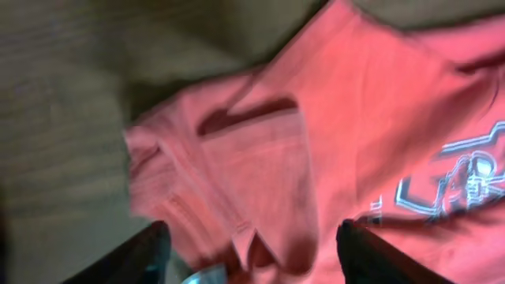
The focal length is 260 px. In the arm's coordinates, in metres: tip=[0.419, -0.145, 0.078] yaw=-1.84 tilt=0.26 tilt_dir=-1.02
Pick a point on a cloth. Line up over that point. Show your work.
Cloth: at (269, 154)
Where the gripper would land: (232, 163)
Gap right in the picture: about 0.024 m
Gap up in the picture: about 0.006 m
Picture right, in the arm's axes = (cos(yaw), sin(yaw)) = (cos(-1.84), sin(-1.84)) = (-0.266, -0.964)
Picture up, in the arm's axes = (-sin(yaw), cos(yaw)) = (0.964, -0.266)
Move = gap right * picture right + gap up * picture up = 0.024 * (-0.266, -0.964) + 0.006 * (0.964, -0.266) = (-0.001, -0.025) m
New position = tip + move = (0.419, -0.145) + (-0.001, -0.025) = (0.418, -0.170) m
Distance to move = sqrt((-0.001)^2 + (-0.025)^2) = 0.025 m
Lined up before moving (within 0.02 m)? 0.025 >= 0.02, so no
